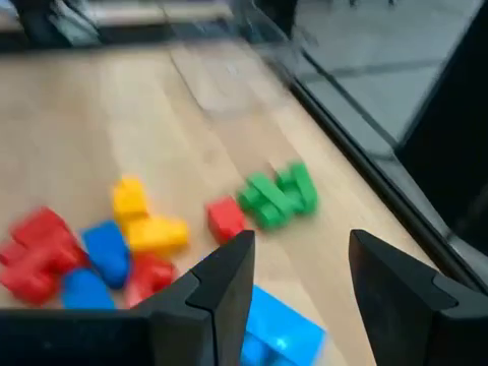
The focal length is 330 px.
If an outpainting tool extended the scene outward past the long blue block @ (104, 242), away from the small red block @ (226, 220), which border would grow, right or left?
Left.
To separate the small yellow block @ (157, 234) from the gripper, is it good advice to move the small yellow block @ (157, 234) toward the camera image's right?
No.
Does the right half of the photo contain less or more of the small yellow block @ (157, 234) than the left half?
Less.
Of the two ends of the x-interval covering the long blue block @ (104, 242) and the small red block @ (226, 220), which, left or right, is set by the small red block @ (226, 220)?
Right.
